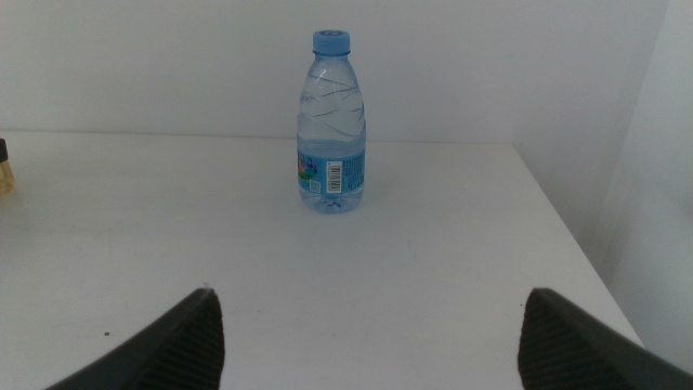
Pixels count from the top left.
the bottle at 330,135 grasp width (inches):
2.4
the bottle at 330,135 estimated length (inches):
6.6
depth at the bottle at 330,135 (inches):
17.4
